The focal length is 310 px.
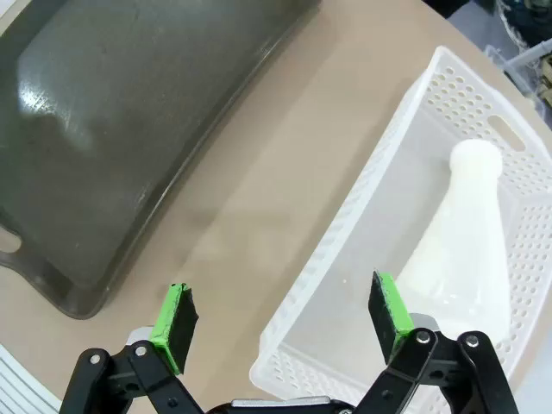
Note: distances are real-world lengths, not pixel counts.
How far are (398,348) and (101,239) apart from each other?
228 millimetres

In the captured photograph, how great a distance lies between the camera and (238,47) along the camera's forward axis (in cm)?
25.4

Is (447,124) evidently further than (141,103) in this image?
Yes

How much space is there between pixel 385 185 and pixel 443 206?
0.056 metres

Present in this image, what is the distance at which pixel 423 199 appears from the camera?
0.270 m

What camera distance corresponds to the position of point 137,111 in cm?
23.7

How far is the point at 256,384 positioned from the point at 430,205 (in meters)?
0.218

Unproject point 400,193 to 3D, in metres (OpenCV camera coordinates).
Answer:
(0.112, -0.018, 0.267)

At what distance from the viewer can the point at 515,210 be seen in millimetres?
287

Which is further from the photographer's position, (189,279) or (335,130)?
(335,130)

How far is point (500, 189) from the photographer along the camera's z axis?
287 millimetres

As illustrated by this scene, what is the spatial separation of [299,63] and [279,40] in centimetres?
2.9

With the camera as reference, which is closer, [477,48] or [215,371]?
[215,371]

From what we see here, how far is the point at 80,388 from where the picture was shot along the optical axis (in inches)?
2.70

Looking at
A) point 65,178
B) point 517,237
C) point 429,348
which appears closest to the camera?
point 429,348

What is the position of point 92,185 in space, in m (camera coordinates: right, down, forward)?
(-0.153, -0.023, 0.228)

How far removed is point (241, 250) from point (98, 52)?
23.1 cm

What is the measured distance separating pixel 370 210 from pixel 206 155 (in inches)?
5.72

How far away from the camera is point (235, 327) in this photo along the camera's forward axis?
0.786 feet

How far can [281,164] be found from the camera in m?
0.256

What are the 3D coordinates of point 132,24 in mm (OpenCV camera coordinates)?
(-140, -183, 241)

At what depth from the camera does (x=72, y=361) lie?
217mm

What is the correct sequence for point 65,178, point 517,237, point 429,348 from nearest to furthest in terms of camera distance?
point 429,348
point 65,178
point 517,237
